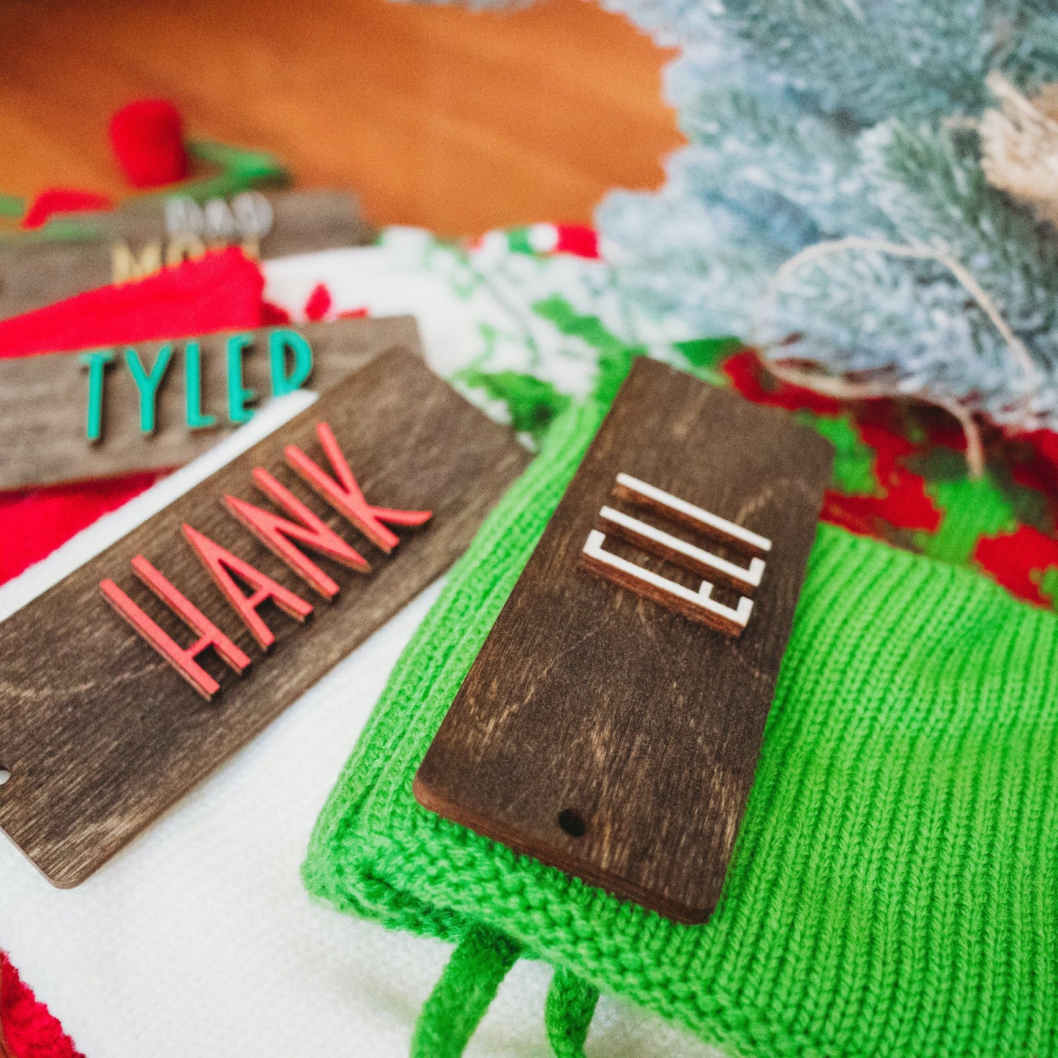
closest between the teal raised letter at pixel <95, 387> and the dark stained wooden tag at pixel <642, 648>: the dark stained wooden tag
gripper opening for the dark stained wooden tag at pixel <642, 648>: 2 inches
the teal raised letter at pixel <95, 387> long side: 1 inch
